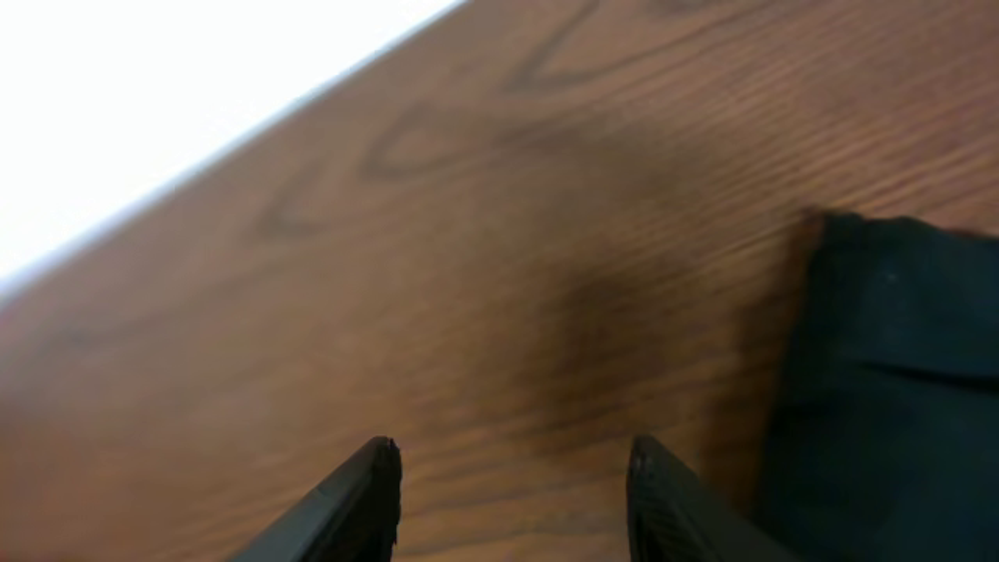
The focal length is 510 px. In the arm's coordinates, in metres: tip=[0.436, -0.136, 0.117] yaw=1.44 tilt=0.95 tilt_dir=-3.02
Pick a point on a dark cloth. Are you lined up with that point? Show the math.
Dark cloth: pixel (879, 481)
Going straight down, the gripper lands at: (604, 495)
Gap right in the picture ≈ 0.094 m
Gap up in the picture ≈ 0.002 m
Picture right, in the arm's axes = (cos(yaw), sin(yaw)) = (cos(1.44), sin(1.44)) = (0.130, 0.991)
Picture up, in the arm's axes = (-sin(yaw), cos(yaw)) = (-0.991, 0.130)
Move = gap right · picture right + gap up · picture up = 0.094 · (0.130, 0.991) + 0.002 · (-0.991, 0.130) = (0.010, 0.093) m
New position = tip + move = (0.436, -0.136) + (0.010, 0.093) = (0.446, -0.043) m
Distance to move = √(0.010² + 0.093²) = 0.094 m
Lined up (within 0.02 m)? 0.094 ≥ 0.02, so no
